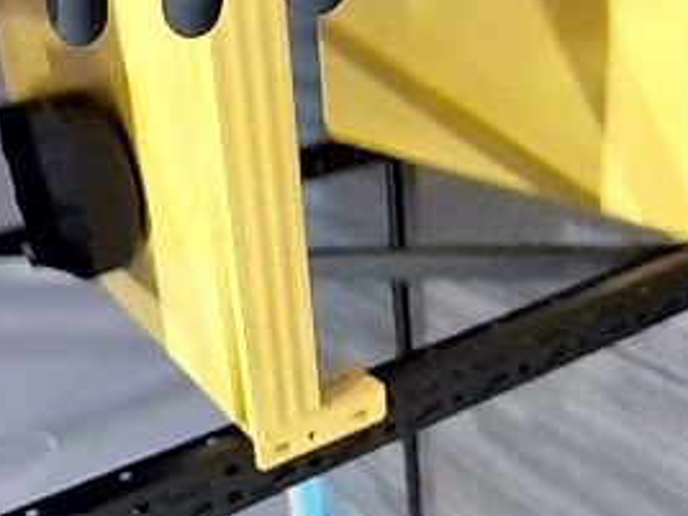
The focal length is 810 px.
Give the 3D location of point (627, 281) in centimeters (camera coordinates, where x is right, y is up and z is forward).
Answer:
(17.2, -1.1, 57.2)

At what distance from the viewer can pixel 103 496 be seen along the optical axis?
0.421m

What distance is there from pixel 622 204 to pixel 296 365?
0.318 metres

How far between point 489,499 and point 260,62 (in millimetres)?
997

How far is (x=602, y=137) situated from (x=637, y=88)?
0.048m

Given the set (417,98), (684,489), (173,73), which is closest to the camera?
(173,73)

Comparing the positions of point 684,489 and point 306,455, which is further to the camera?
point 684,489

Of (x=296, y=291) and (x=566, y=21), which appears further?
(x=566, y=21)

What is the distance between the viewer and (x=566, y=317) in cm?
54.6

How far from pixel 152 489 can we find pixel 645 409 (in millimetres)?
649

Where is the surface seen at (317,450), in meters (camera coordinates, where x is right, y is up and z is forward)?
(-0.017, -0.105, 0.472)

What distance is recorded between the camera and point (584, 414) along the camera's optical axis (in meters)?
1.019

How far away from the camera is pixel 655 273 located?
58.2cm

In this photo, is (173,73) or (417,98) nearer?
(173,73)

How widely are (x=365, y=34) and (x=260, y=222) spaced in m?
0.473

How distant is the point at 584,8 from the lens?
0.597 meters

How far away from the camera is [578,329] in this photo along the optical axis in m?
0.551

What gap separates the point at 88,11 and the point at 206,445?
0.326 meters

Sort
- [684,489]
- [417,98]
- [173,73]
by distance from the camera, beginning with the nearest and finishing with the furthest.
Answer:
[173,73]
[417,98]
[684,489]

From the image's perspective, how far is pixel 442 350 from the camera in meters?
0.509

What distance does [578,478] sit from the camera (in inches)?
41.91

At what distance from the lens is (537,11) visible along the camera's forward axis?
24.73 inches

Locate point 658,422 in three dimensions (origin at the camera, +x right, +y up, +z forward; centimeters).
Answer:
(30.3, -15.9, 93.7)
